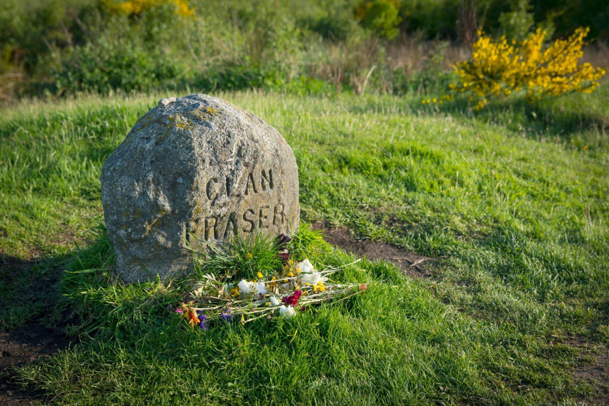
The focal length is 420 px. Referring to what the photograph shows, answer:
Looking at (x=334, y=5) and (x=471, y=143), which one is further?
(x=334, y=5)

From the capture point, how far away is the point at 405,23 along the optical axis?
1797cm

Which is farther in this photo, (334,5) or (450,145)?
(334,5)

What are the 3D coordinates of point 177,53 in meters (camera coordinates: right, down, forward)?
(-3.44, -4.06, 11.48)

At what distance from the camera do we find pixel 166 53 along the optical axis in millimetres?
11172

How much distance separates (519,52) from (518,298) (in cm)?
670

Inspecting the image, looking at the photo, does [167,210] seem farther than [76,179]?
No

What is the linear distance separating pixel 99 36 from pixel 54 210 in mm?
8421

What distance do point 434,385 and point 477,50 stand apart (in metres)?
7.79

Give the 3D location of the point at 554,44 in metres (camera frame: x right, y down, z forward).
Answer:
(4.98, -3.15, 8.42)

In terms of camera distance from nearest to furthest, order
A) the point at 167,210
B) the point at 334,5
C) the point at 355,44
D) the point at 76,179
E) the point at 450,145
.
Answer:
the point at 167,210 < the point at 76,179 < the point at 450,145 < the point at 355,44 < the point at 334,5

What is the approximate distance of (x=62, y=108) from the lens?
6789mm

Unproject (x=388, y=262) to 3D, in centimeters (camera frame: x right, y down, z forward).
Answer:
(82, 58, 409)

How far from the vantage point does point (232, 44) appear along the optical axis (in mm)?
10352

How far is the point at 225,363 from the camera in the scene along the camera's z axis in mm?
2857

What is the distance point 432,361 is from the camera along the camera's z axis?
2.94 metres

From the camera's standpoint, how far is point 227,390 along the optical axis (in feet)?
8.86

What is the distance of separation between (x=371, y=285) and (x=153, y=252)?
1.76m

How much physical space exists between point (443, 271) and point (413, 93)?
6748mm

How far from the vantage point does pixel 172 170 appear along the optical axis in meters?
3.12

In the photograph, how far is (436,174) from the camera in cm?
554

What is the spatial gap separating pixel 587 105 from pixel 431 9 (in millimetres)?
11212

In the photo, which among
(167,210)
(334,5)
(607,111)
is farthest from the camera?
(334,5)
